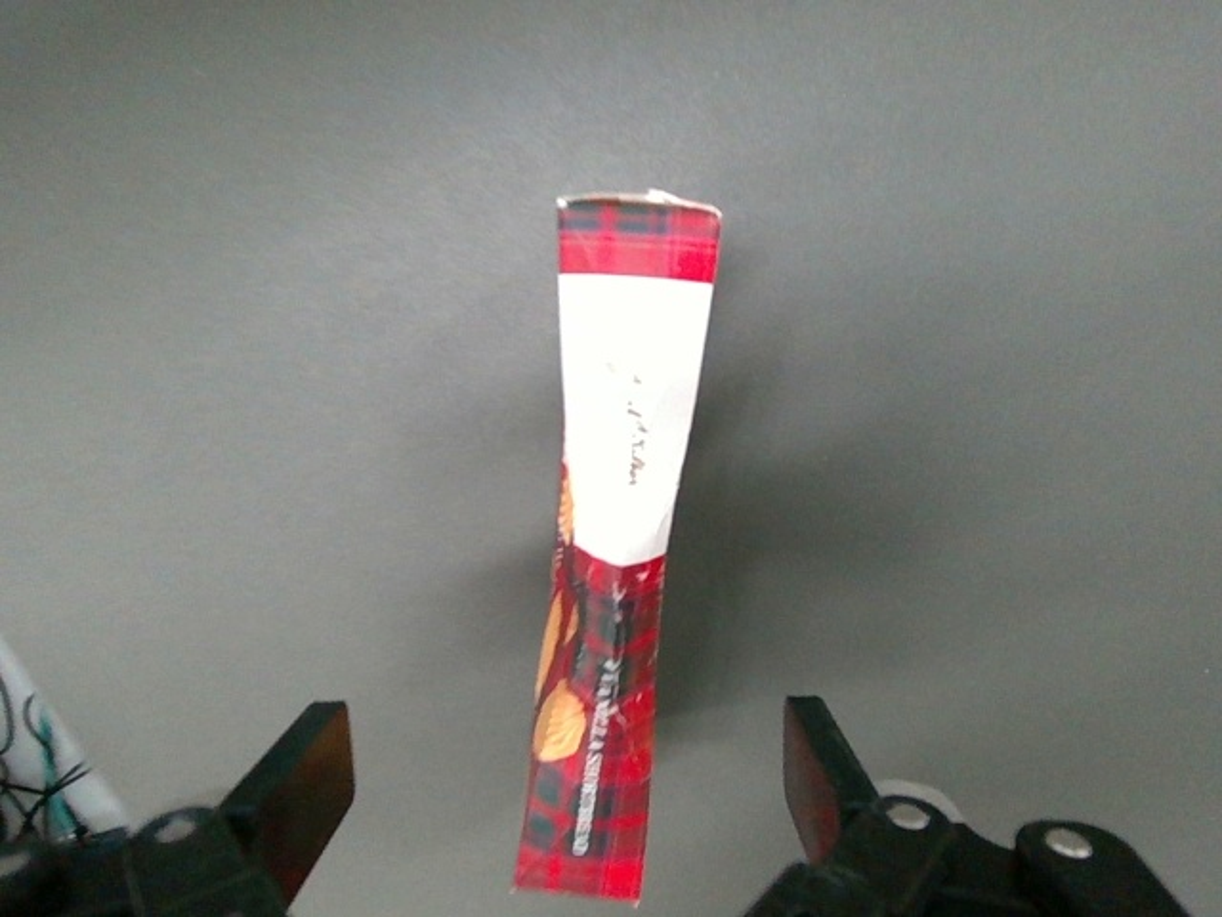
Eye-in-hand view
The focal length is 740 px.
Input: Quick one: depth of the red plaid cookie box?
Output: 18.6 centimetres
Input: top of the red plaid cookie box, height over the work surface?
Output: 10.8 centimetres
